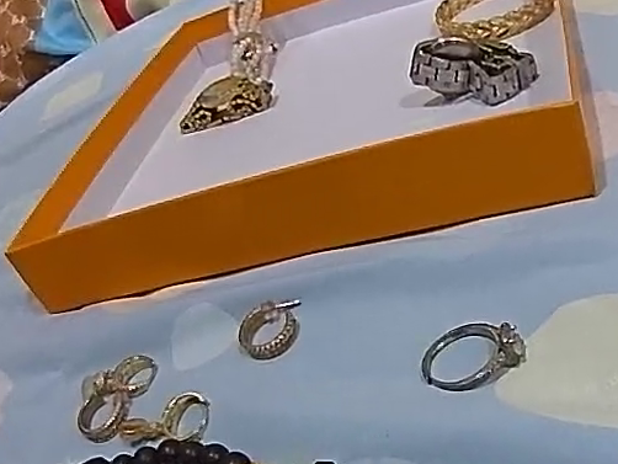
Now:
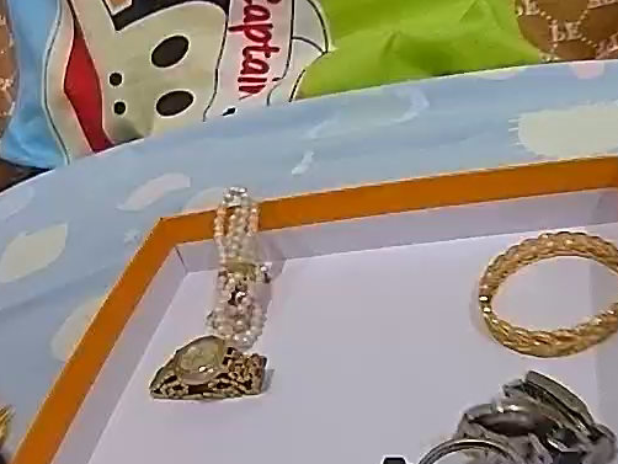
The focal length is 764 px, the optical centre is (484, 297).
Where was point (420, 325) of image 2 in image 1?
[392, 47]
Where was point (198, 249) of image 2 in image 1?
[216, 44]
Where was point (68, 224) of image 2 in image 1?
[102, 71]
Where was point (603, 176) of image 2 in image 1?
out of view
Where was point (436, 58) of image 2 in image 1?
out of view
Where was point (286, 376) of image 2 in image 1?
[288, 95]
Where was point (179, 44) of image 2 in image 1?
out of view
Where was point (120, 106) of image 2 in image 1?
out of view
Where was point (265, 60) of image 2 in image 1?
out of view
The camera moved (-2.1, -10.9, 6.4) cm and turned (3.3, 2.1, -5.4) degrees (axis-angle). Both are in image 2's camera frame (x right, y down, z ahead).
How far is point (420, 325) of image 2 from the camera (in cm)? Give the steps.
In image 1: (392, 47)
Lens distortion: too large to triangulate
Estimated depth: about 27.6 cm
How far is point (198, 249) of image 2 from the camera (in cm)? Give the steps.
In image 1: (216, 44)
Lens distortion: too large to triangulate
Estimated depth: about 32.4 cm
